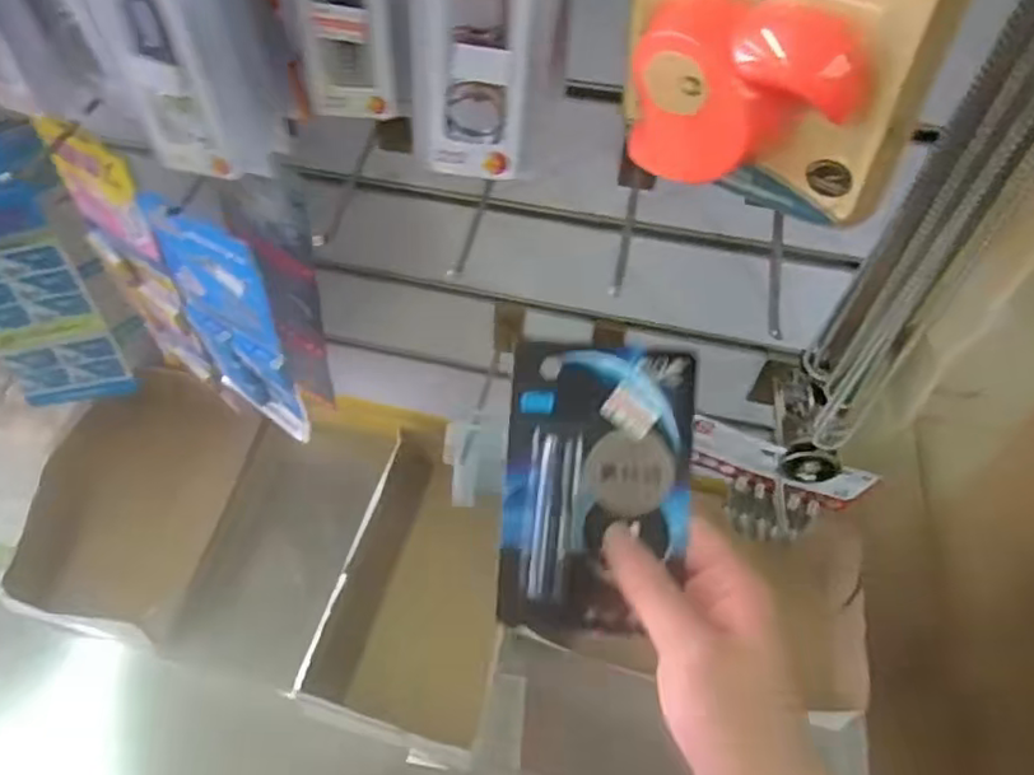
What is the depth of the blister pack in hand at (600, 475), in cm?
34.6
